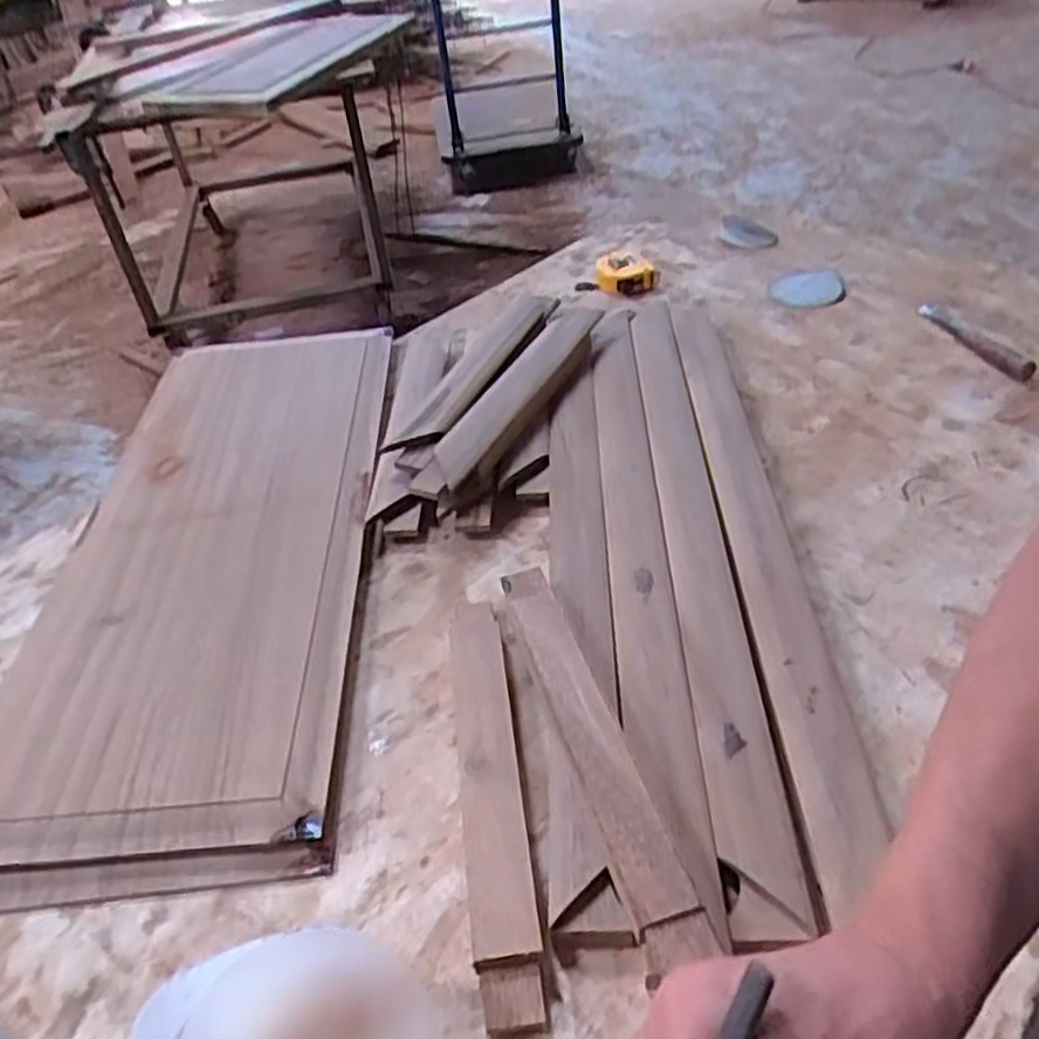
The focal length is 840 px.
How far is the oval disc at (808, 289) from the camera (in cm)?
106.5
